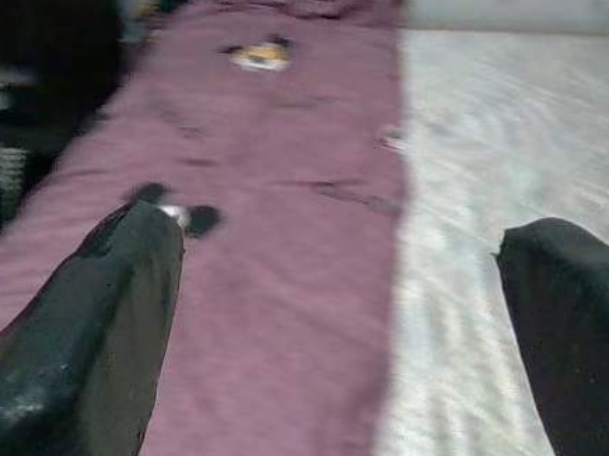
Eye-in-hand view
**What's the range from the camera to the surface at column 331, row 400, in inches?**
18 inches

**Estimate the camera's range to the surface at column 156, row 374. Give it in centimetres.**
9 centimetres

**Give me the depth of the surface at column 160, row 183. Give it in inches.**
27 inches

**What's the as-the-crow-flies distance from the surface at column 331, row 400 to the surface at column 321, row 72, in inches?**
24 inches

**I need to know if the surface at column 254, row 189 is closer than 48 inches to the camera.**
yep

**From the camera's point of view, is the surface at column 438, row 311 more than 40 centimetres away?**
yep

